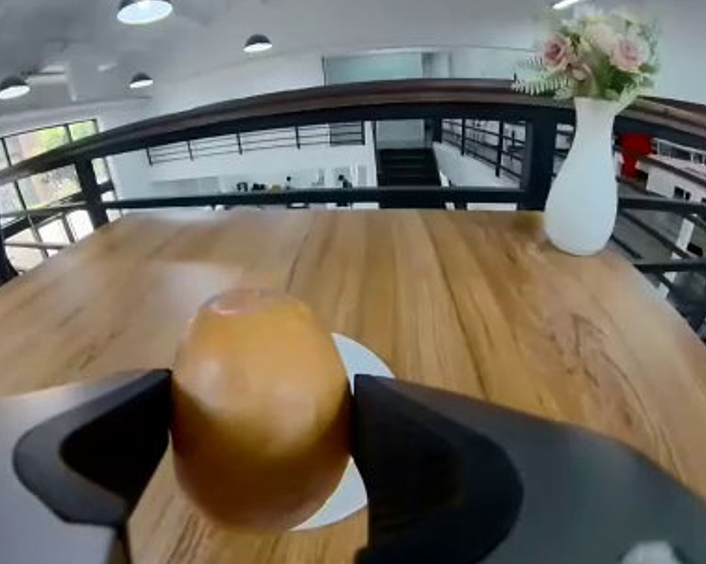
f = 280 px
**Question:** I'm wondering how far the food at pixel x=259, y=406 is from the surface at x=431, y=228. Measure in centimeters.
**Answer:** 42.9cm or so.

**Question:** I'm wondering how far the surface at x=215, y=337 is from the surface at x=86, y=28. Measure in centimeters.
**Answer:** 623.4cm or so.

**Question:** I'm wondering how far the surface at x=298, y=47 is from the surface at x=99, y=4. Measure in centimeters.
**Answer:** 377.2cm or so.

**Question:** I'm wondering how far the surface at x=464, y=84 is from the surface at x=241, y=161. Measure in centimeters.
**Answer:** 552.2cm or so.

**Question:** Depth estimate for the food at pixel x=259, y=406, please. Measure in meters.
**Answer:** Roughly 0.076m from the viewpoint.

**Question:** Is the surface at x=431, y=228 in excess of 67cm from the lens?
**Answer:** Nope

